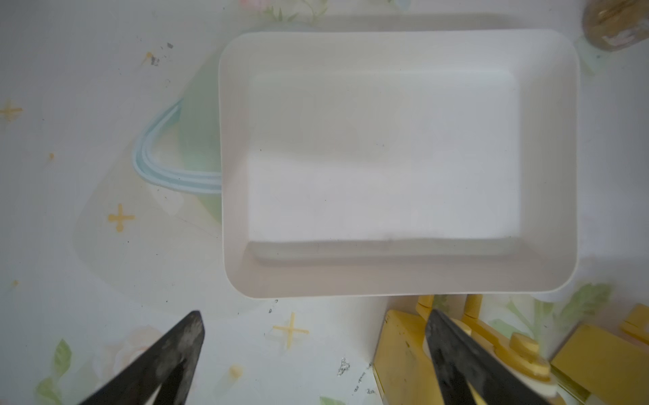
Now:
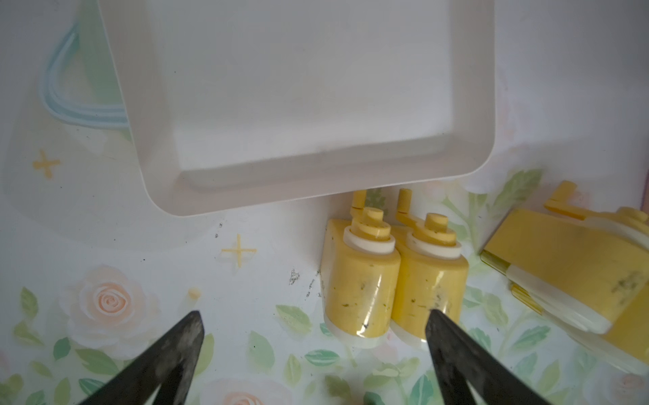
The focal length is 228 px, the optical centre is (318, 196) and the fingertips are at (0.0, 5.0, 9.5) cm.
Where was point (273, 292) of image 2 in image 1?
[319, 381]
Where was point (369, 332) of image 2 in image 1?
out of view
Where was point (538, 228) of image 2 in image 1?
[619, 356]
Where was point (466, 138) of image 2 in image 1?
[538, 248]
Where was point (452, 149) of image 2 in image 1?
[521, 255]
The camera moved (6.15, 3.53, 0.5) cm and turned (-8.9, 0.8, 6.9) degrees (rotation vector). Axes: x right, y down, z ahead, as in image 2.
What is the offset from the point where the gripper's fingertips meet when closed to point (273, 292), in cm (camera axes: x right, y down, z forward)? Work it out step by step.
Match in image 1: (319, 381)
Lens distortion: small
Without the rotation = (319, 381) rotated by (8.9, -0.8, -6.9) degrees = (334, 327)
Disparity in x = 334 - 273 = 61 px
Pixels from centre = 334 - 318 = 16 px
Depth = (focal length * move right - pixels from centre * move ahead) / disparity = (228 * 6.15 - 16 * 0.5) / 61 = (1402.2 - 8) / 61 = 1394.2 / 61 = 22.9 cm
Right of the camera: about -4.4 cm
Down from the camera: about 9.0 cm
From the fingertips = (right, down, depth) - fingertips = (-4.4, 9.0, 22.9) - (0.0, 5.0, 9.5) = (-4.4, 4.0, 13.4) cm
Is that point where the fingertips would close? no
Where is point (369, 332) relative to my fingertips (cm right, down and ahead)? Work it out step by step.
Match in image 1: out of view, so can't triangulate
Depth: about 15.0 cm
Right of the camera: about 3.4 cm
Down from the camera: about 8.4 cm
From the fingertips = (right, down, depth) - fingertips = (3.4, 8.4, 15.0) - (0.0, 5.0, 9.5) = (3.4, 3.4, 5.5) cm
Is that point where the fingertips would close? no
